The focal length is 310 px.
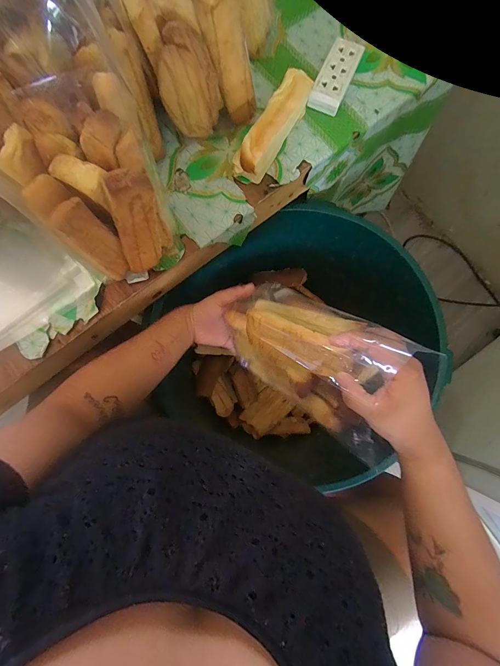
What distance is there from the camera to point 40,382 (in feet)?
1.369

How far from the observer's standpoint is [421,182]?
1.002m

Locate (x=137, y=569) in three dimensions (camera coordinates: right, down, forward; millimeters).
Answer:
(-58, 122, 161)

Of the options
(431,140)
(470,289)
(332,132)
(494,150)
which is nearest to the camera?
(332,132)

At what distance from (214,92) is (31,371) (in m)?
0.400

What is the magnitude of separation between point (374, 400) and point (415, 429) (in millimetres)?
42

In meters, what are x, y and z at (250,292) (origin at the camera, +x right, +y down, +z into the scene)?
(0.001, -0.053, 0.411)

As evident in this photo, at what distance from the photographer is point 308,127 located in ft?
1.431

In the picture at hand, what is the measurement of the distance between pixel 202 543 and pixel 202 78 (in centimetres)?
43.5

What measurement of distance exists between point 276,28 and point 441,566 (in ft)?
2.250

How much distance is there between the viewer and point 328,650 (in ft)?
0.539

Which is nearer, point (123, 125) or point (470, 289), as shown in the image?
point (123, 125)

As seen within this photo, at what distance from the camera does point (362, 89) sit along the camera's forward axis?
0.447m

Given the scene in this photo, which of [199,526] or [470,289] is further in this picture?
[470,289]

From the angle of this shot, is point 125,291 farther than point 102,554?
Yes

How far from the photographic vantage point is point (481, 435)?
595 millimetres

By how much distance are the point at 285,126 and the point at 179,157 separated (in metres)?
0.145

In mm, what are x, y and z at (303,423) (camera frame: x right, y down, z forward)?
(123, 208, 722)

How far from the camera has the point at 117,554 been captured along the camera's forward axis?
0.163 metres

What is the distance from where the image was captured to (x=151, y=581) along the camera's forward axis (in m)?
0.160

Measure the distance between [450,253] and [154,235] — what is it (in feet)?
3.540

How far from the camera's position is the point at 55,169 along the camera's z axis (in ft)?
0.865

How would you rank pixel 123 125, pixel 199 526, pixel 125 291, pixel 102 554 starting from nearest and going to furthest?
pixel 102 554, pixel 199 526, pixel 123 125, pixel 125 291
